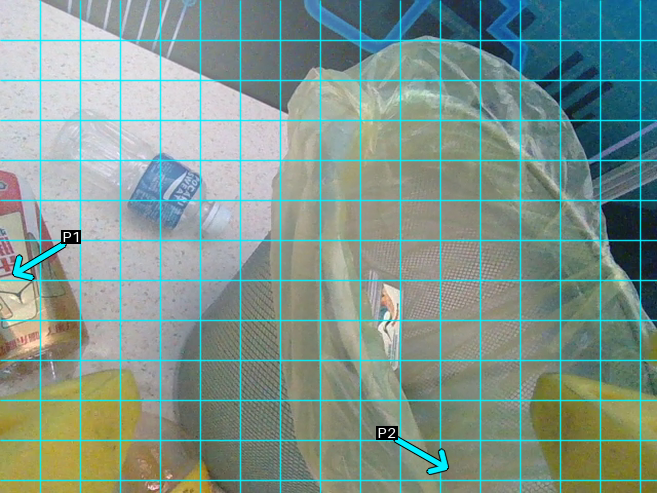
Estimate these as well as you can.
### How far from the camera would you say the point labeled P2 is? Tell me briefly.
12.2 in from the camera.

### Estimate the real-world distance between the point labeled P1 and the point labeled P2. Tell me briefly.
Roughly 13.5 in.

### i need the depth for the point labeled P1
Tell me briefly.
10.4 in or so.

